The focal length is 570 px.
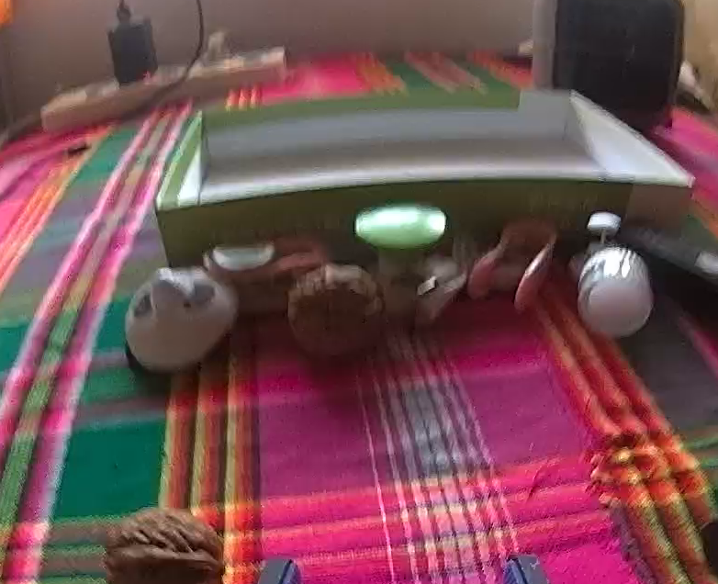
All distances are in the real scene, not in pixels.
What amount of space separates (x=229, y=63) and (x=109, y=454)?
1.547 feet

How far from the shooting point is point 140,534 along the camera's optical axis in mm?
112

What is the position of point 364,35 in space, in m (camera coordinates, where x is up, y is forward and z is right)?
(0.326, 0.662, 0.002)

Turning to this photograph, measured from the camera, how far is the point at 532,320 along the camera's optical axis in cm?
20.4

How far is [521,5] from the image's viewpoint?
0.656 meters

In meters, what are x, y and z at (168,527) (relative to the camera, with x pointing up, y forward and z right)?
(-0.051, 0.114, -0.044)

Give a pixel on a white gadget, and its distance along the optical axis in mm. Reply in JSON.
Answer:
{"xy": [176, 318], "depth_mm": 189}

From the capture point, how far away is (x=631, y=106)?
1.292 feet

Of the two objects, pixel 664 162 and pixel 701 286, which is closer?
pixel 701 286

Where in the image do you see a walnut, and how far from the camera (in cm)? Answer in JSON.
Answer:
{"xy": [337, 308], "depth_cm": 17.9}

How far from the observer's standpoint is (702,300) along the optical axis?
198mm

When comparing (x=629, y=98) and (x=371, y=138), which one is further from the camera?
(x=629, y=98)

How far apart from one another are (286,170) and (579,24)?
0.814 ft

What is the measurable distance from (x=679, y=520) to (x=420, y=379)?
0.300 feet

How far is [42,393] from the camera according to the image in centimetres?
18.7

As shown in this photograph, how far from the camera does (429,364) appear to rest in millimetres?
186

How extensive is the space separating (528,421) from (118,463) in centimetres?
12.7

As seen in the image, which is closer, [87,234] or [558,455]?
[558,455]

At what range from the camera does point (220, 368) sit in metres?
0.190
